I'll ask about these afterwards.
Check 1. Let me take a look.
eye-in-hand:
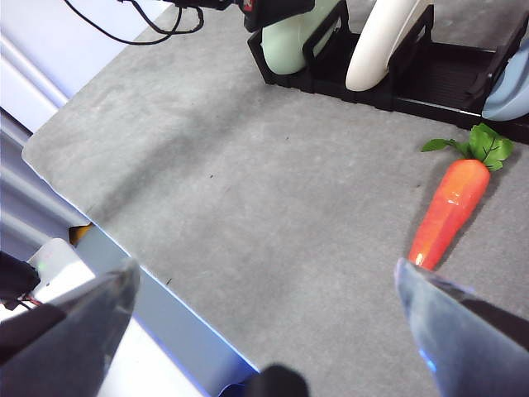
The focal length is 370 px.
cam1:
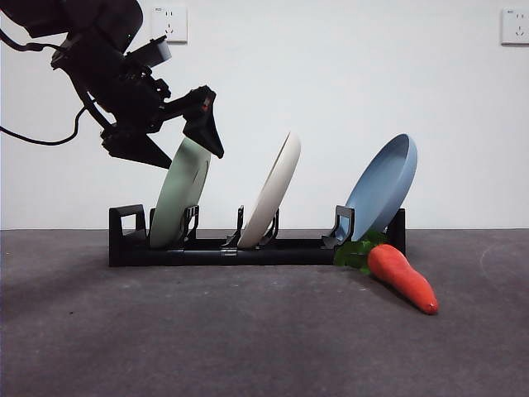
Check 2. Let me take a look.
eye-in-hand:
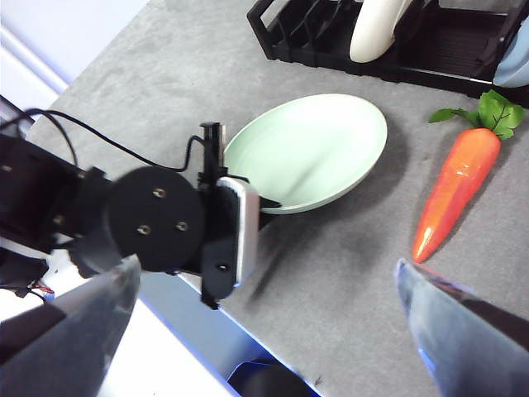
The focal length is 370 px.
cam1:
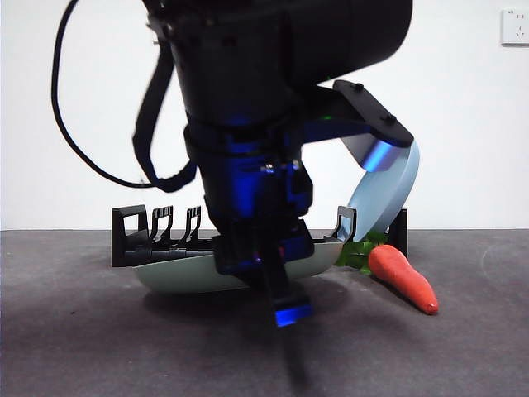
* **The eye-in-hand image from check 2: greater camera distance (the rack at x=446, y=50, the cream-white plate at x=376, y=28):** The rack
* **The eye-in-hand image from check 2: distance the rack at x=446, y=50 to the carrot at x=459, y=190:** 20.9 cm
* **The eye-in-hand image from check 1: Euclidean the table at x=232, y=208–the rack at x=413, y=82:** 28.6 cm
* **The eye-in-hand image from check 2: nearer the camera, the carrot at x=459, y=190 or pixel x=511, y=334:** Pixel x=511, y=334
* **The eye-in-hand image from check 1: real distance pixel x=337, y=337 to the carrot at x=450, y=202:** 16.9 cm
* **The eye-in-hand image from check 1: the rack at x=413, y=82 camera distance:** 48.6 cm
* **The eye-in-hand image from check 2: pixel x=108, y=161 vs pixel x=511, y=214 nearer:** Pixel x=511, y=214
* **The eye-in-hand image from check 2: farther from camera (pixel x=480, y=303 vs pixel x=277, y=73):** Pixel x=277, y=73
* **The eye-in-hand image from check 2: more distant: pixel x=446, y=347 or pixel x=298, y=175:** Pixel x=298, y=175
